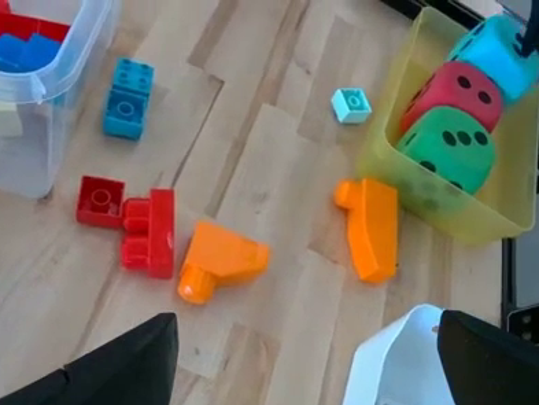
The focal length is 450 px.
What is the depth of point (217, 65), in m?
0.460
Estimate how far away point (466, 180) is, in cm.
42.0
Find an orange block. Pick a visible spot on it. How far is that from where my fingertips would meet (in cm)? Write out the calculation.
Where the fingertips would meet: at (312, 329), depth ≈ 11.0 cm
Orange block: at (366, 198), depth ≈ 42.2 cm
Forward = object depth − fingertip depth = 42.2 − 11.0 = 31.2 cm
Right of the fingertips ≈ 8.0 cm
Down from the fingertips ≈ -6.9 cm
Distance = √(forward² + right² + down²) = √(31.2² + 8.0² + (-6.9)²) = 32.9 cm
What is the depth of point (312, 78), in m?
0.505
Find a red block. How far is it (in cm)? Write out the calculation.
Position in the image: (147, 245)
Opposite edges: (147, 199), (147, 272)
Size in pixels = 272 − 199 = 73 px
Actual size ≈ 5.8 cm
Depth = focal length × actual size ÷ size in pixels = 450 × 5.8 ÷ 73 = 35.8 cm
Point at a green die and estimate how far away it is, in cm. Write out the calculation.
Position in the image: (446, 143)
Opposite edges: (417, 123), (491, 168)
Size in pixels = √((491 − 417)² + (168 − 123)²) = 87 px
Actual size ≈ 8.3 cm
Depth = focal length × actual size ÷ size in pixels = 450 × 8.3 ÷ 87 = 42.9 cm
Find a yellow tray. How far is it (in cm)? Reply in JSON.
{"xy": [488, 217], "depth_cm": 44.1}
